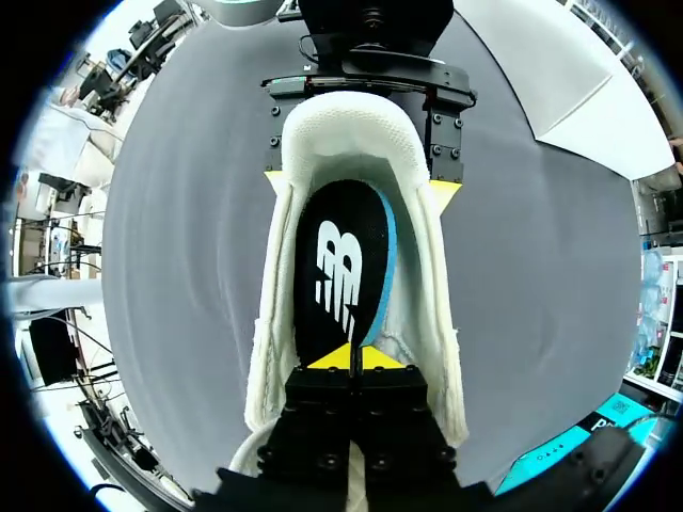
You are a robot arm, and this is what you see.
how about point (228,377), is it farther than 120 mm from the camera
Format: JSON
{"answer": true}
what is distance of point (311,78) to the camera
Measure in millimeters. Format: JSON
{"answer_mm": 99}
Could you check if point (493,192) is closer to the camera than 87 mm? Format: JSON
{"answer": false}
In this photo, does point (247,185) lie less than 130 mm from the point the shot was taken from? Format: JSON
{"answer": false}
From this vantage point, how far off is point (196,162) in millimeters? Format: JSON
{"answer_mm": 181}
